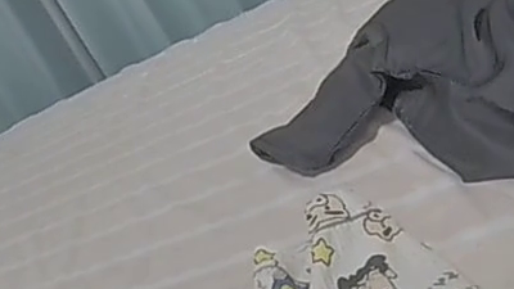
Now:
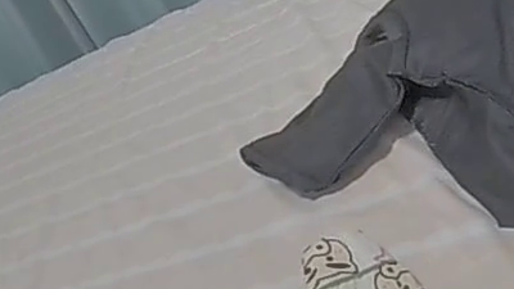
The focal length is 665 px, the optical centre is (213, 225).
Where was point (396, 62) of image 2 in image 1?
[378, 61]
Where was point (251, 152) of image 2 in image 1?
[258, 143]
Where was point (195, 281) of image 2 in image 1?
[216, 245]
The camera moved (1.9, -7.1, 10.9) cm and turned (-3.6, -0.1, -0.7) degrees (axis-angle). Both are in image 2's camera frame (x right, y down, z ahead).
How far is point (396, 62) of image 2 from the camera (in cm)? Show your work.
Match in image 1: (378, 61)
Lens distortion: too large to triangulate
Depth ≈ 54.4 cm
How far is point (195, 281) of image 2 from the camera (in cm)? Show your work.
Match in image 1: (216, 245)
Lens distortion: small
With the camera's turn undone = (216, 245) rotated by (3.6, 0.1, 0.7) degrees = (217, 203)
Shift in y = 203 - 281 = -78 px
Pixels from centre = 203 - 225 = -22 px
Depth = (focal length · move down - pixels from centre · move ahead) / shift = (665 · (-7.1) - (-22) · 10.9) / (-78) = (-4721.5 - (-239.8)) / (-78) = -4481.7 / (-78) = 57.5 cm
